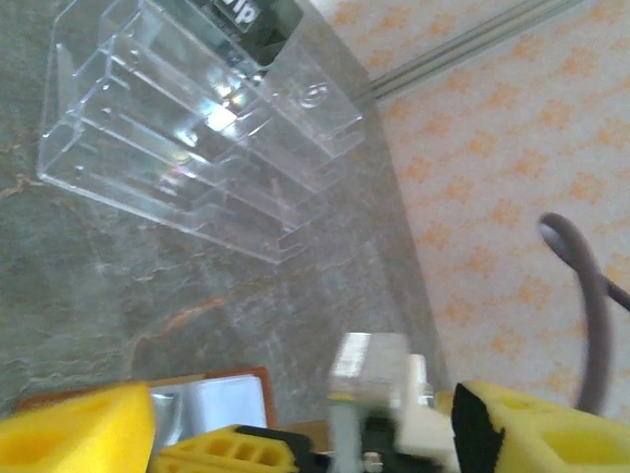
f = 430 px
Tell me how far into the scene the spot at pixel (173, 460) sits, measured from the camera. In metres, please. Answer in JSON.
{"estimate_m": 0.180}
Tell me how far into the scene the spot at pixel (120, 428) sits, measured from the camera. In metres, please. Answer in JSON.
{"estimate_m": 0.077}
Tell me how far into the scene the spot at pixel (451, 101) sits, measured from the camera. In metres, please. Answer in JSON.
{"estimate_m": 0.848}
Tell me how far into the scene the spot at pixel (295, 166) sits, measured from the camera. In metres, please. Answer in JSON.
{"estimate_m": 0.334}
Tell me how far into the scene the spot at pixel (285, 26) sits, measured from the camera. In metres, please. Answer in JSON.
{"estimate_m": 0.262}
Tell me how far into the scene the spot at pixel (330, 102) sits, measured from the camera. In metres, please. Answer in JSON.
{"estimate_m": 0.326}
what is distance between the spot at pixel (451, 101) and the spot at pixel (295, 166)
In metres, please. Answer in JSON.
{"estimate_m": 0.622}
